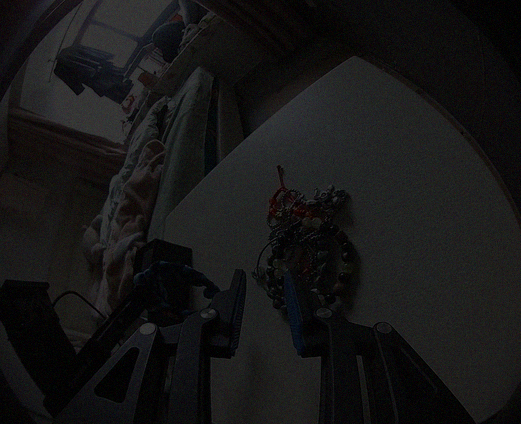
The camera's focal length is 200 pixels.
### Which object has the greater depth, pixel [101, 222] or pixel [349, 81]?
pixel [101, 222]

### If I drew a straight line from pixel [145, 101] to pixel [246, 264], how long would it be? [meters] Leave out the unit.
1.884

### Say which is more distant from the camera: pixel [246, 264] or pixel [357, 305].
pixel [246, 264]

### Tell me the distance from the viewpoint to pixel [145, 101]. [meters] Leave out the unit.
1.299

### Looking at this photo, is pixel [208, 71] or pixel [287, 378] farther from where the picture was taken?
pixel [208, 71]

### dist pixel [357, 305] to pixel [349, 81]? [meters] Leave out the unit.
0.209

